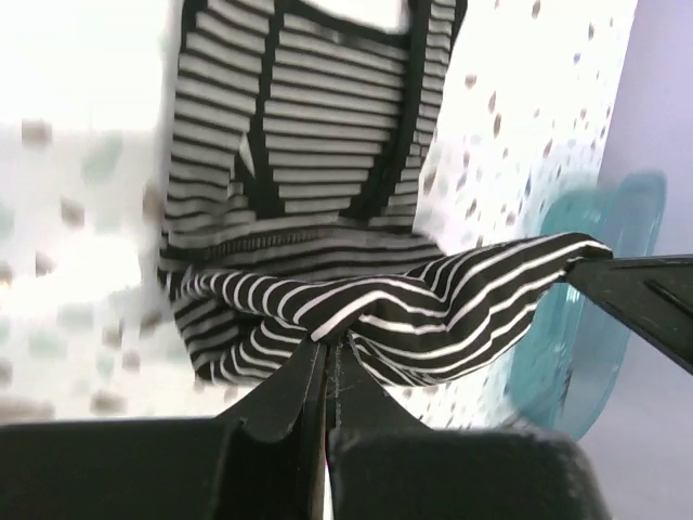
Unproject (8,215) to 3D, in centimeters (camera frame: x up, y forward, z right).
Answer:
(2.0, 17.3, -14.3)

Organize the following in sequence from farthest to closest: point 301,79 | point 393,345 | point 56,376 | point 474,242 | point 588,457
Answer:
point 588,457 > point 474,242 > point 301,79 > point 56,376 > point 393,345

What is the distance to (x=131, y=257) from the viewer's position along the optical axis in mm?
209

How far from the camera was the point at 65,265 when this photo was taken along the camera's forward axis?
0.626 ft

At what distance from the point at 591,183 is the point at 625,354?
0.279 meters

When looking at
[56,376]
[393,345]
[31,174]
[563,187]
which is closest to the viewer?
[393,345]

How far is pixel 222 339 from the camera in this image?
0.211m

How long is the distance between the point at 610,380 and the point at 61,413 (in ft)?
2.331

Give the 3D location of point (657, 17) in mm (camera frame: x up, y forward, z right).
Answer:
(331, 563, 410)

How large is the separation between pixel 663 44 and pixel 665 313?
543 millimetres

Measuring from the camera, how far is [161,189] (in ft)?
0.690

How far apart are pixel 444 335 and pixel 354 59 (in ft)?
0.604

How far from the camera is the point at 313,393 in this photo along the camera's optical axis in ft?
0.282

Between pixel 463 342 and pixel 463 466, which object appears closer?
pixel 463 466

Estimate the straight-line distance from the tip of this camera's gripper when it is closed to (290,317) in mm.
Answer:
15

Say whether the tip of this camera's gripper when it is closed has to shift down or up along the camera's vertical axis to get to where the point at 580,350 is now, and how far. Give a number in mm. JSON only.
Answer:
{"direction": "down", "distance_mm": 115}

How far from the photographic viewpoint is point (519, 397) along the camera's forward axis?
0.566 meters

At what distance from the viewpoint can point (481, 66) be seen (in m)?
0.355

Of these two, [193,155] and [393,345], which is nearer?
[393,345]

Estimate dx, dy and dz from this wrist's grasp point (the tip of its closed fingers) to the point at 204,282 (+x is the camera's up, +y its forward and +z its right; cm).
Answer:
(1.6, 5.3, -6.3)

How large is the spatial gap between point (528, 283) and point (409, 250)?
13.2cm

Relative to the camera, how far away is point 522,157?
44.2cm

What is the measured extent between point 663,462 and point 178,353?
29.44 inches

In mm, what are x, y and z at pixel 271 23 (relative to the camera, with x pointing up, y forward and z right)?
(124, 216, -42)

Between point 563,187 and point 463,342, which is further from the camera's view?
point 563,187

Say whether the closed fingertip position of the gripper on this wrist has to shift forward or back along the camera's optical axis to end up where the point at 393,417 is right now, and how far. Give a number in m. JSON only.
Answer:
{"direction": "back", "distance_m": 0.073}

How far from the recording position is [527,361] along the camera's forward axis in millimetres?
558
